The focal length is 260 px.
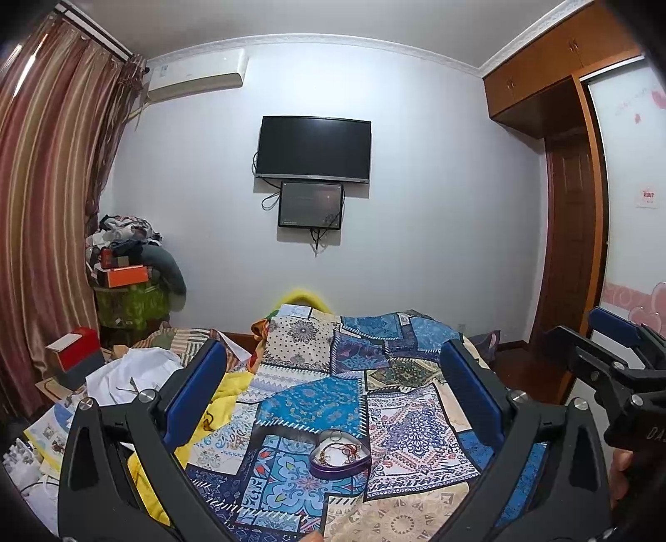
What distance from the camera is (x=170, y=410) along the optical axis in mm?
65

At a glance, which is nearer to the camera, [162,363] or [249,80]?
[162,363]

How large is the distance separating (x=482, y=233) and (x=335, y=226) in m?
1.15

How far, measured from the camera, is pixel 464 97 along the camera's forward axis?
61.79 inches

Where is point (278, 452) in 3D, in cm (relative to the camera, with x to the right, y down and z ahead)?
(-9.7, 31.8, 35.5)

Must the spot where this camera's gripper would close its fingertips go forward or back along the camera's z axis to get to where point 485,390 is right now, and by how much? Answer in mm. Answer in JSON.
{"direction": "back", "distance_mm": 54}

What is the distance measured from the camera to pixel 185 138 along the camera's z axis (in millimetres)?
1486

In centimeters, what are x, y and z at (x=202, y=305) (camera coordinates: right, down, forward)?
(-95.6, 26.8, 167.6)

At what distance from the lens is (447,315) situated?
72.02 inches

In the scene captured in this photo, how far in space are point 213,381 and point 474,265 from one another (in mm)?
2030

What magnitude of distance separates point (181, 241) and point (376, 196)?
1404mm

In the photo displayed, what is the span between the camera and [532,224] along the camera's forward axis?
1760mm

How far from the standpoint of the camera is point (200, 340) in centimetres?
104.4

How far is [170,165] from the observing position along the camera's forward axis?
59.30 inches

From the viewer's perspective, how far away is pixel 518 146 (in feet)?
5.44

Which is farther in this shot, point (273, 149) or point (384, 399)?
point (273, 149)

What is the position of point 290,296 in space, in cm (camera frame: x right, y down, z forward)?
(-29.9, 18.4, 171.4)

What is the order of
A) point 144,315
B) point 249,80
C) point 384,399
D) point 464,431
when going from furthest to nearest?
point 249,80, point 144,315, point 384,399, point 464,431

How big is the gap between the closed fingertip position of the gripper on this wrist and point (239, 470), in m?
0.39

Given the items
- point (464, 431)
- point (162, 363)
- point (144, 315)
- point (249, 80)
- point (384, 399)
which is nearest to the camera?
point (464, 431)

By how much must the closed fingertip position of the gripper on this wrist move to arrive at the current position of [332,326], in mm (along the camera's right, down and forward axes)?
(-6, 177, 801)

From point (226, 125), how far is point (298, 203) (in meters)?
0.82

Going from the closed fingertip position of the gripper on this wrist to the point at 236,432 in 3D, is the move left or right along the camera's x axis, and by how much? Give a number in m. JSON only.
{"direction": "left", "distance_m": 0.188}

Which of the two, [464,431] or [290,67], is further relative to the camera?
[290,67]

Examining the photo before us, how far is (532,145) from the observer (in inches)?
65.62

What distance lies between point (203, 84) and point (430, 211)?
195.7cm

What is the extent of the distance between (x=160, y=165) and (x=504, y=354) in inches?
129.27
